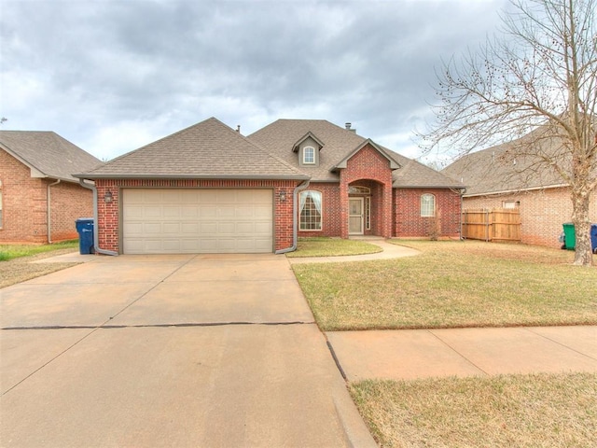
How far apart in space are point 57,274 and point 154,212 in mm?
3792

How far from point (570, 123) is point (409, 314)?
8.66 meters

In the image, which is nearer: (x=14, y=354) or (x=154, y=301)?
(x=14, y=354)

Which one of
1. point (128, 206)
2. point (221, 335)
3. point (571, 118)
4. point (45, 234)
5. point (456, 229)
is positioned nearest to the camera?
point (221, 335)

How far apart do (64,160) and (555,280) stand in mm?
21226

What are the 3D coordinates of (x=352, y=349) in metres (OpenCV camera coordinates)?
(0.59, 1.39, 3.25)

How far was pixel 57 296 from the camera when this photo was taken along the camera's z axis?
526 centimetres

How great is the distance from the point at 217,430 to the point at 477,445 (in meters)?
1.69

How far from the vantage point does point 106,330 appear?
3775mm

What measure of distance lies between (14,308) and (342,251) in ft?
27.8

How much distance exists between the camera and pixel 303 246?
11953mm

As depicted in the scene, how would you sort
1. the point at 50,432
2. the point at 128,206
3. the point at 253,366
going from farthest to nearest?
the point at 128,206 > the point at 253,366 > the point at 50,432

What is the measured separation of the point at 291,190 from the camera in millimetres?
10516

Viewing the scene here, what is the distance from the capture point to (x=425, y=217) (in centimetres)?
1627

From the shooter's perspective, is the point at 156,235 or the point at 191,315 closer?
the point at 191,315

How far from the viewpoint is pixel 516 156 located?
27.3 ft

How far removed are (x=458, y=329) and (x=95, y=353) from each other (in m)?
4.35

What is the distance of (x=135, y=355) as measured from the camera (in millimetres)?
3146

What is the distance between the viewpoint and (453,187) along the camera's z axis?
15.8 meters

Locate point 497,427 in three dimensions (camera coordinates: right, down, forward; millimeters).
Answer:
(1354, 1379, 1995)

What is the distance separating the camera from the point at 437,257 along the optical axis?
9.58 m

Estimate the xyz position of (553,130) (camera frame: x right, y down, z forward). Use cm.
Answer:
(775, -285, 892)

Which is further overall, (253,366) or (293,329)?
(293,329)
